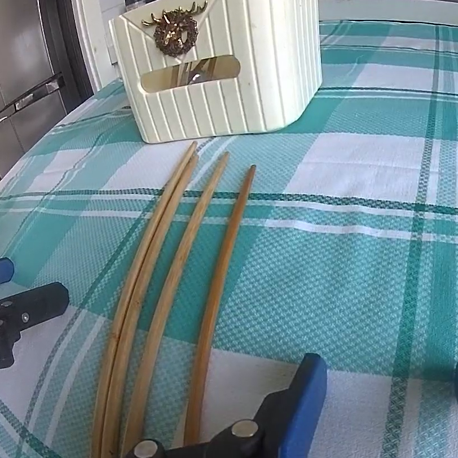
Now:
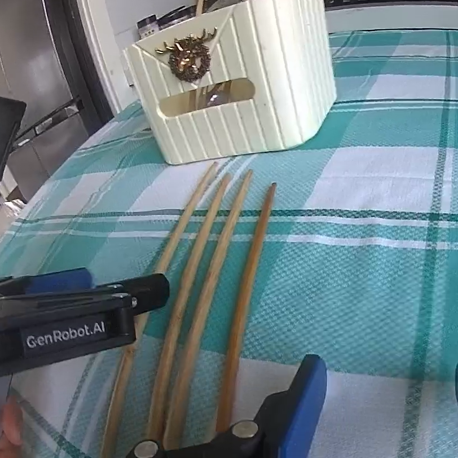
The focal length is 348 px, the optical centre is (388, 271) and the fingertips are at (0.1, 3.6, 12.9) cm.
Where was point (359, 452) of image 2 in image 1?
[339, 453]
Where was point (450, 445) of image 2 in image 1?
[436, 448]
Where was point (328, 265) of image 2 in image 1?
[308, 253]
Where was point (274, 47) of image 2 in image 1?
[264, 26]
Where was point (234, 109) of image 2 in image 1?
[217, 88]
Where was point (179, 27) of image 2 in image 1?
out of view
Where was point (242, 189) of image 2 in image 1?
[218, 170]
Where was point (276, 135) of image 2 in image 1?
[258, 117]
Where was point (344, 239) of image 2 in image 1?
[325, 226]
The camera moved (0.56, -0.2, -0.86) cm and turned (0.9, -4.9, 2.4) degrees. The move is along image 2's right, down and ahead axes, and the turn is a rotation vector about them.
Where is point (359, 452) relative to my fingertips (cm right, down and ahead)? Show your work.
Same point in image 1: (339, 453)
Lens distortion: too large to triangulate
Estimated depth ≈ 11.3 cm
Right of the camera ≈ -1.0 cm
Down from the camera ≈ 6.5 cm
Offset = (right, down, depth) − fingertips = (-1.0, 6.5, 11.3) − (0.1, 3.6, 12.9) = (-1.1, 2.9, -1.6) cm
If I closed now, would that point be between the fingertips? no
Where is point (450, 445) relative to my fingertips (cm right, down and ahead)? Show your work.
Same point in image 1: (436, 448)
Lens distortion: significant, but it mostly cancels in the depth
Corrected for the turn = (436, 448) rotated by (-0.9, 4.9, -2.4) degrees = (475, 455)
Disparity in x = 475 − 450 = 25 px
Pixels from centre = 475 − 388 = 87 px
Depth = (focal length × move right − pixels from centre × move ahead) ÷ disparity = (348 × 0.56 − 87 × (-0.86)) ÷ 25 = (194.88 − (-74.82)) ÷ 25 = 269.7 ÷ 25 = 10.8 cm
Right of the camera ≈ 2.1 cm
Down from the camera ≈ 6.0 cm
Offset = (right, down, depth) − fingertips = (2.1, 6.0, 10.8) − (0.1, 3.6, 12.9) = (2.0, 2.4, -2.1) cm
If I closed now, would that point be between the fingertips? maybe
